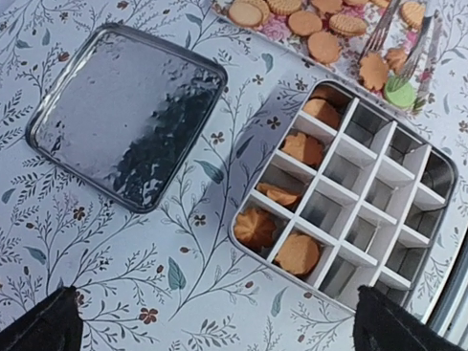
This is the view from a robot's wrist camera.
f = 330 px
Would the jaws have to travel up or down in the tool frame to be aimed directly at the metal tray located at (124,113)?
Move down.
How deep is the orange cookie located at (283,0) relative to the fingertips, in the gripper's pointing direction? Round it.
36 centimeters.
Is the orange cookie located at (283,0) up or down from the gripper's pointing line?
It's up in the gripper's frame.
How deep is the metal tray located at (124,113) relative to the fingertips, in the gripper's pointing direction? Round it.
27 centimeters.
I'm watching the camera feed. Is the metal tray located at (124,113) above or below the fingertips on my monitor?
The metal tray located at (124,113) appears above the fingertips in the image.
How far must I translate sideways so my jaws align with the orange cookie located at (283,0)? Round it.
My estimate is 8 centimeters right.
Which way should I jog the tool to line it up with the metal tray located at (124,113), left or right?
Easy: left.
